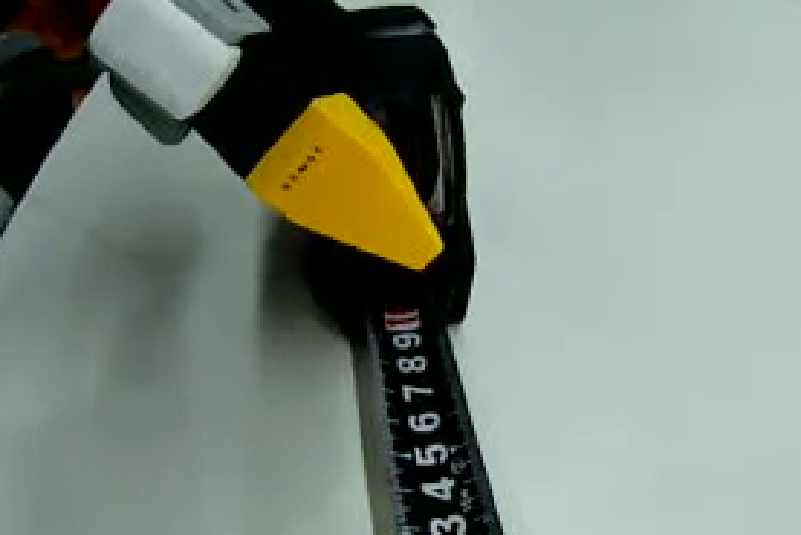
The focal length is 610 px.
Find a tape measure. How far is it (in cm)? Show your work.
Position in the image: (449, 533)
Edge pixels: (390, 499), (486, 477)
Apparent size = √((486 - 390)² + (499 - 477)²) = 98 px
True size ≈ 2.1 cm
Depth = focal length · true size / apparent size = 610 · 2.1 / 98 = 13.1 cm
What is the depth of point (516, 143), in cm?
27.1
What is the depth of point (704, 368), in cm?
18.3
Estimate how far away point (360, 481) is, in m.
0.15
